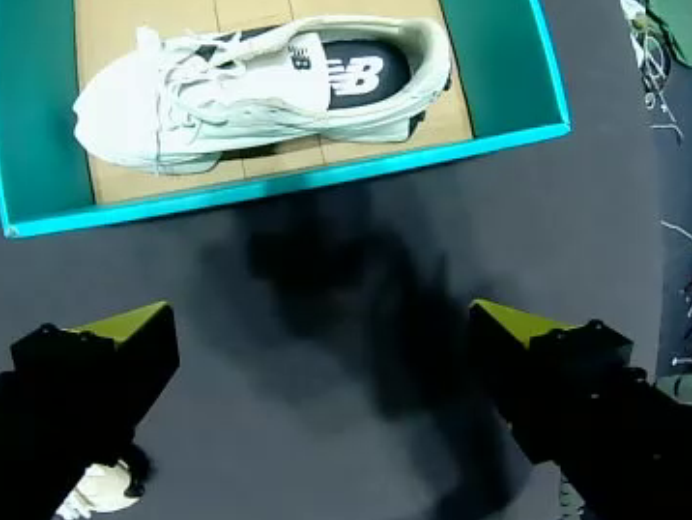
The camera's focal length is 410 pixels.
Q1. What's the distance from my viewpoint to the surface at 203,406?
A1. Looks like 0.379 m.

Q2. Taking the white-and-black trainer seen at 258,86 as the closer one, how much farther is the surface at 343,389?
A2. The surface at 343,389 is farther by 0.155 m.

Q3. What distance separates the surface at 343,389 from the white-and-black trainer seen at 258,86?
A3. Just about 0.290 m.

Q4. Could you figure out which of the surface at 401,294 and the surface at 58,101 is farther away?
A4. The more distant is the surface at 401,294.

